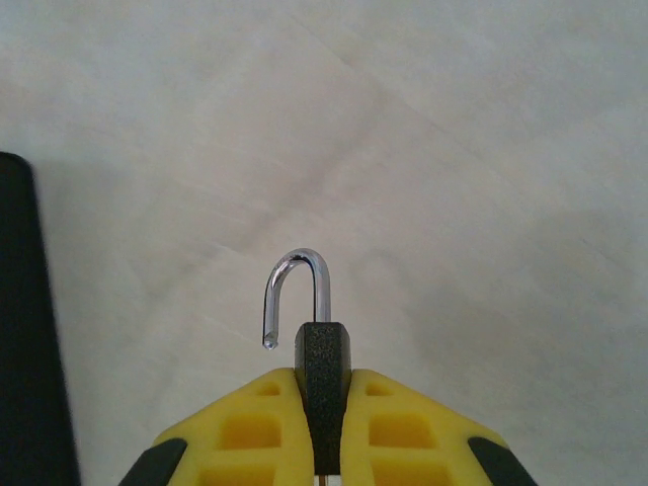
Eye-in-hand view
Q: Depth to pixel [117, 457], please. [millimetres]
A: 221 mm
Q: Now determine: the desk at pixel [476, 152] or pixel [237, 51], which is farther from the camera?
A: Pixel [237, 51]
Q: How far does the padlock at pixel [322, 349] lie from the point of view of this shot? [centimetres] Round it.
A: 8 cm
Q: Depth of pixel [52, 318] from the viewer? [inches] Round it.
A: 10 in
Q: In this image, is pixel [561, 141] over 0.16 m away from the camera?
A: No
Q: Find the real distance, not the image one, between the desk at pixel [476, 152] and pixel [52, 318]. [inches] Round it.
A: 11 in
